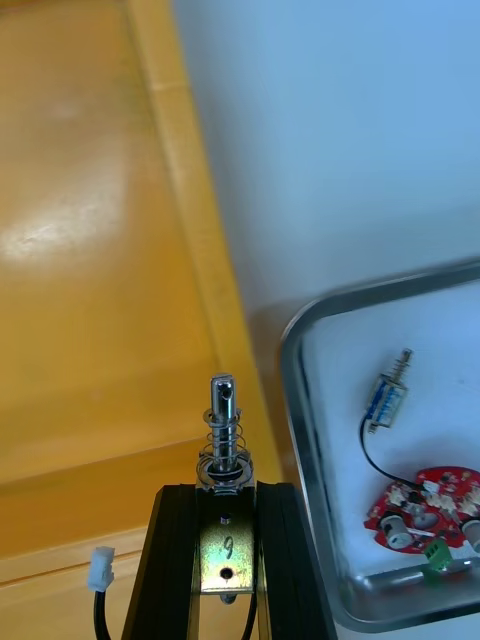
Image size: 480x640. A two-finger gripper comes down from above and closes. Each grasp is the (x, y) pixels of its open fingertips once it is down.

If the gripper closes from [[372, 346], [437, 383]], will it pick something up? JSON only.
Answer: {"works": false, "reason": "misses"}

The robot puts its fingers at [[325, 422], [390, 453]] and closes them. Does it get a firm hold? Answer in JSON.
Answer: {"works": false, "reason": "misses"}

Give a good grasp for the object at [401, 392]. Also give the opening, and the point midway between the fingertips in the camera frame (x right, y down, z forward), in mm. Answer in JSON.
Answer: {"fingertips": [[354, 393], [406, 416]], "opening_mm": 42, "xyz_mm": [102, 64, 264]}

